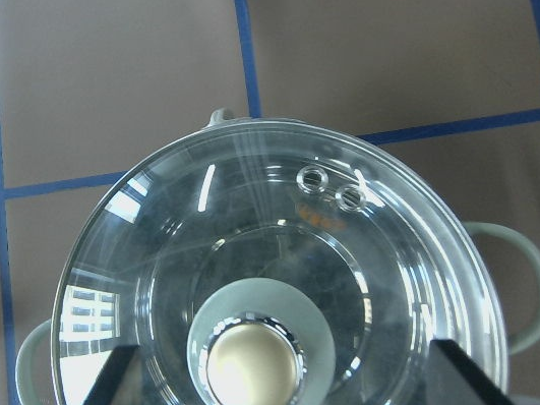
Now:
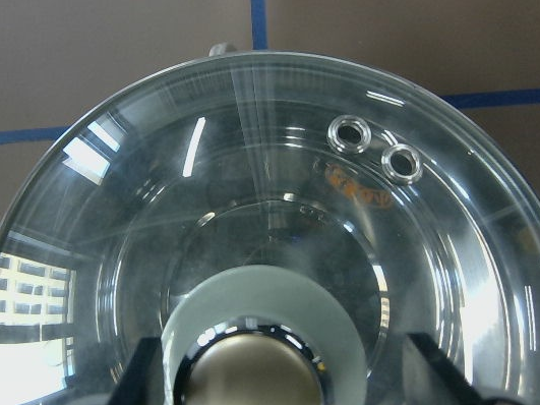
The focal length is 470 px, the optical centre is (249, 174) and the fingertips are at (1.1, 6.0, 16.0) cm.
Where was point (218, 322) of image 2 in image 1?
[226, 316]
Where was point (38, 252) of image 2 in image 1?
[92, 282]
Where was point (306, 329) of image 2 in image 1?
[288, 320]
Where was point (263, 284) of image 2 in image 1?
[258, 290]
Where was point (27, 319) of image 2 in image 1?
[85, 335]
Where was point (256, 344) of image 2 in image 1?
[254, 331]
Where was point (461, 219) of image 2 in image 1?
[404, 233]
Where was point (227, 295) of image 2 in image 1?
[232, 299]
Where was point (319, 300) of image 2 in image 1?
[298, 300]
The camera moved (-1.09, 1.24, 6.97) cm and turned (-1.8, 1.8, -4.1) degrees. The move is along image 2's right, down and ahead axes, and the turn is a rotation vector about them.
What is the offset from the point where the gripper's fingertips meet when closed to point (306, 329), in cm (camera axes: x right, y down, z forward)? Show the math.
In image 1: (288, 320)
Lens distortion: small
Corrected for the turn = (288, 320) rotated by (1.8, -1.8, 4.1) degrees = (263, 306)
Parallax in x = 263 - 306 = -43 px
Pixels from centre = 263 - 249 = 14 px
Depth = (focal length * move right - pixels from centre * move ahead) / parallax = (470 * (-1.09) - 14 * 6.97) / (-43) = (-512.3 - 97.58) / (-43) = -609.88 / (-43) = 14.2 cm
Right of the camera = (x - centre x) * depth / focal length = (306 - 249) * 14.2 / 470 = 1.7 cm
Down from the camera = (y - centre y) * depth / focal length = (329 - 174) * 14.2 / 470 = 4.7 cm
From the fingertips = (right, down, depth) - fingertips = (1.7, 4.7, 14.2) - (1.1, 6.0, 16.0) = (0.6, -1.3, -1.8) cm
Between the fingers? maybe
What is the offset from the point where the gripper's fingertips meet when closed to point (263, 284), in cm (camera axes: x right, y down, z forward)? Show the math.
In image 1: (258, 290)
Lens distortion: small
Corrected for the turn = (258, 290) rotated by (1.8, -1.8, 4.1) degrees = (236, 274)
Parallax in x = 236 - 263 = -27 px
Pixels from centre = 236 - 249 = -13 px
Depth = (focal length * move right - pixels from centre * move ahead) / parallax = (470 * (-1.09) - (-13) * 6.97) / (-27) = (-512.3 - (-90.61)) / (-27) = -421.69 / (-27) = 15.6 cm
Right of the camera = (x - centre x) * depth / focal length = (263 - 249) * 15.6 / 470 = 0.5 cm
Down from the camera = (y - centre y) * depth / focal length = (284 - 174) * 15.6 / 470 = 3.7 cm
From the fingertips = (right, down, depth) - fingertips = (0.5, 3.7, 15.6) - (1.1, 6.0, 16.0) = (-0.6, -2.3, -0.4) cm
Between the fingers? no
